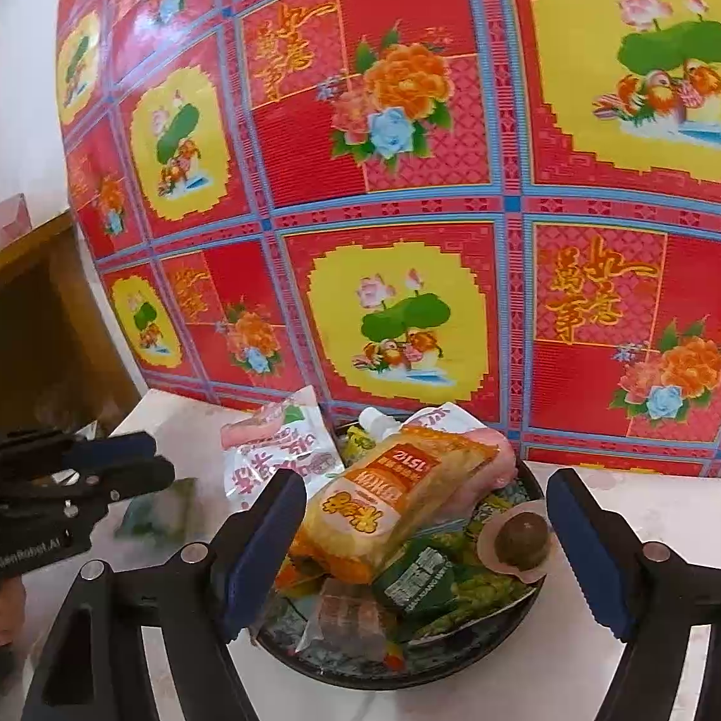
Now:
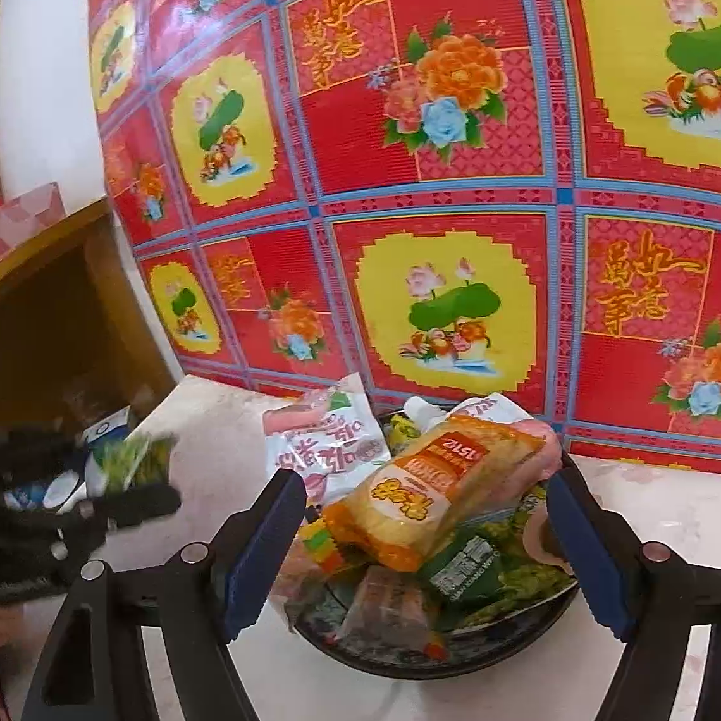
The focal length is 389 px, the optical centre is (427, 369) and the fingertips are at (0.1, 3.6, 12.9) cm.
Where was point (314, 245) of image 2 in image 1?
[267, 258]
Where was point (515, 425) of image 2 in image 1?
[467, 434]
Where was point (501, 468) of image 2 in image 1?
[453, 479]
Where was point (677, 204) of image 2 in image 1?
[628, 208]
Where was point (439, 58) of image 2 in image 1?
[386, 68]
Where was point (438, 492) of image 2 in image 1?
[388, 505]
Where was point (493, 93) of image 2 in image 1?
[440, 102]
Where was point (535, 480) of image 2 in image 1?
[489, 489]
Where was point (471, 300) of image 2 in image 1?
[421, 310]
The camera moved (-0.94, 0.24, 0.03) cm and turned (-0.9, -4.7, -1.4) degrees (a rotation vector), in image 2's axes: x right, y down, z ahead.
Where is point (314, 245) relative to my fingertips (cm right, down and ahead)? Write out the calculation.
Same point in image 1: (267, 258)
Lens distortion: too large to triangulate
Depth ~ 23.5 cm
Right of the camera ~ -7.3 cm
Down from the camera ~ -8.0 cm
From the fingertips = (right, down, depth) - fingertips = (-7.3, -8.0, 23.5) - (0.1, 3.6, 12.9) = (-7.4, -11.6, 10.6) cm
If I closed now, would that point be between the fingertips? no
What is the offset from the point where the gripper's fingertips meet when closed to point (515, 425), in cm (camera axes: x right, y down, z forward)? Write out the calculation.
Same point in image 1: (467, 434)
Lens distortion: too large to triangulate
Depth ~ 19.8 cm
Right of the camera = (x - centre x) * depth / focal length = (515 - 427) * 19.8 / 389 = 4.5 cm
Down from the camera = (y - centre y) * depth / focal length = (425 - 369) * 19.8 / 389 = 2.9 cm
From the fingertips = (right, down, depth) - fingertips = (4.5, 2.9, 19.8) - (0.1, 3.6, 12.9) = (4.4, -0.7, 6.9) cm
If I closed now, would that point be between the fingertips? no
